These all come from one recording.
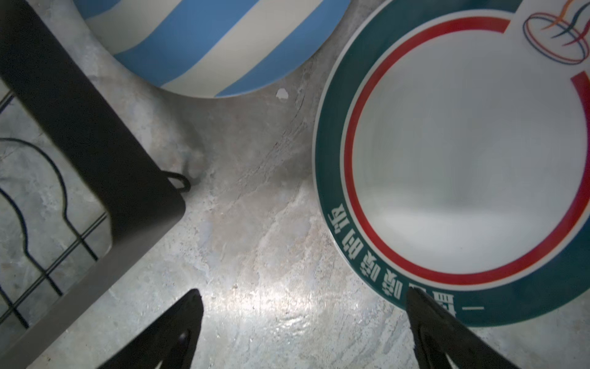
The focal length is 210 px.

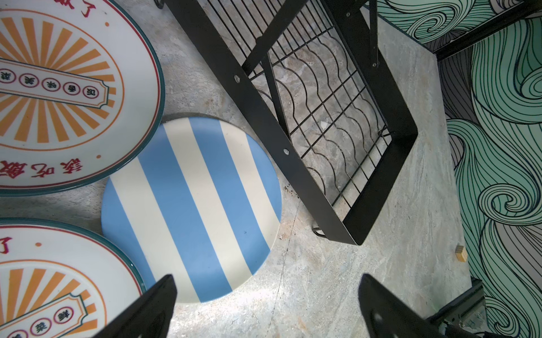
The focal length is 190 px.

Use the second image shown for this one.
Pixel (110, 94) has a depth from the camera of 8in.
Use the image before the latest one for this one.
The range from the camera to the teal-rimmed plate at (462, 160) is 6in.
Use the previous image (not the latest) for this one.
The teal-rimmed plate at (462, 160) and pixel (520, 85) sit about 2in from each other.
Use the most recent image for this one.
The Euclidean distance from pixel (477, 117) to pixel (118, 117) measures 37in.
